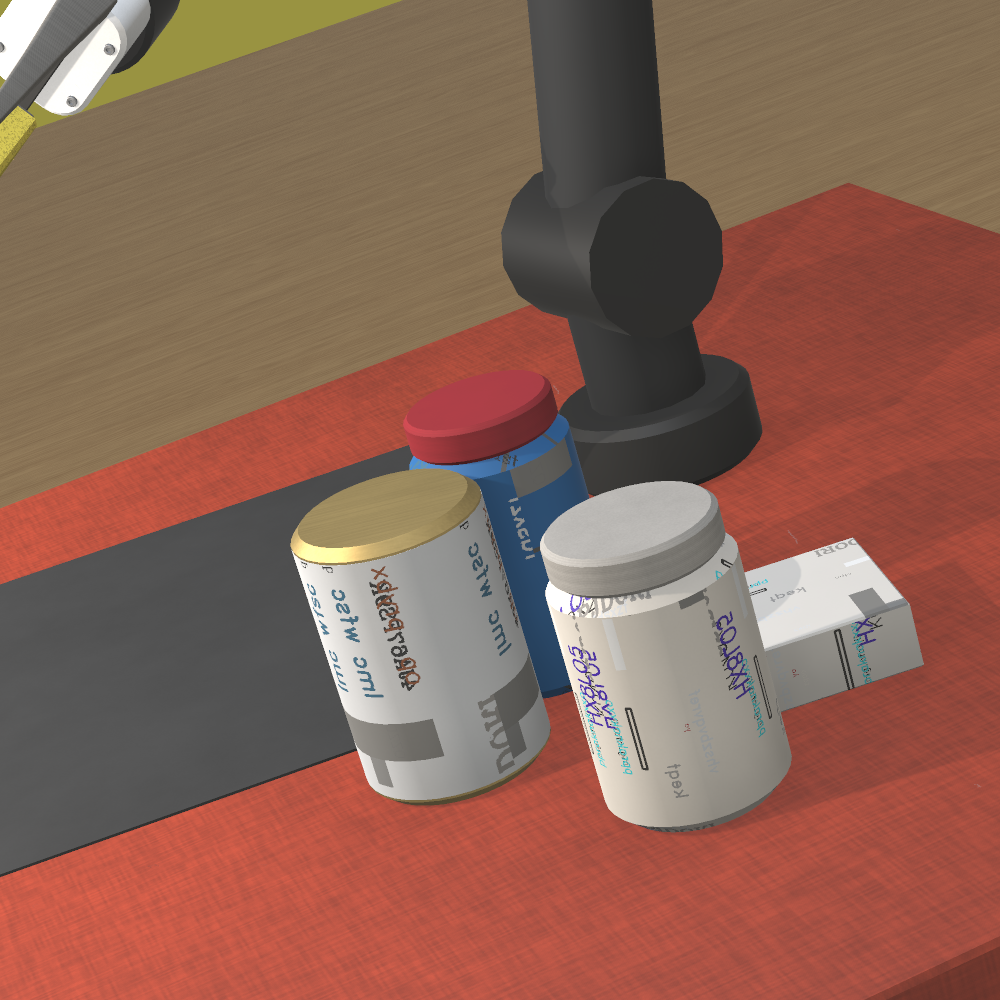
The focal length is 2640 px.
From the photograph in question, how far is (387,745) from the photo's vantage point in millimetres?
990

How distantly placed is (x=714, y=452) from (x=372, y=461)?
0.222m

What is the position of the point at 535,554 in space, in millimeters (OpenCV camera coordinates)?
(14, 21, 1024)

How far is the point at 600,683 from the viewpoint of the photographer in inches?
35.82

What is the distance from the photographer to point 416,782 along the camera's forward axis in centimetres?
99.1

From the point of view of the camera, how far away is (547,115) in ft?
3.876

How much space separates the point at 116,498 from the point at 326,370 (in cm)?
212.3

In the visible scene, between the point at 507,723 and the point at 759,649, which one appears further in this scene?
the point at 507,723

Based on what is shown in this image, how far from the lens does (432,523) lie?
96.0 centimetres

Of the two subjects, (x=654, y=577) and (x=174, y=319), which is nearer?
(x=654, y=577)

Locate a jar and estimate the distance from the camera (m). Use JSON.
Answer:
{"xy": [665, 656], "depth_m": 0.897}

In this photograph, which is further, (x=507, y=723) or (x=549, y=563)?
(x=507, y=723)

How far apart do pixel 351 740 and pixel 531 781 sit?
0.101 metres

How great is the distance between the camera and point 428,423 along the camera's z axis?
1023 millimetres

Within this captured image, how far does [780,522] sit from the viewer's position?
1152 mm

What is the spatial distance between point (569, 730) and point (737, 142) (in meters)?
3.067

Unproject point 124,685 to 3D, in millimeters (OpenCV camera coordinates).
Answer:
(-167, 83, 1178)

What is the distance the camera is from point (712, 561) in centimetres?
90.3
